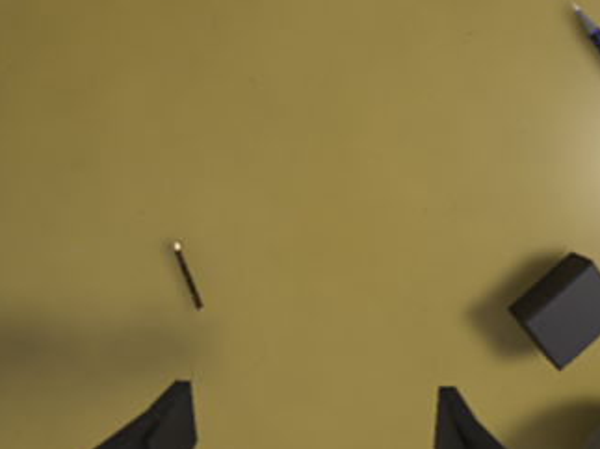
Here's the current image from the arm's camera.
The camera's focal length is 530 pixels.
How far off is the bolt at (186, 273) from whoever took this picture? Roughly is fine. 23 centimeters.
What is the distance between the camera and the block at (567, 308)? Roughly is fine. 20 centimeters.
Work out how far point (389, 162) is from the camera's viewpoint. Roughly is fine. 22 centimeters.
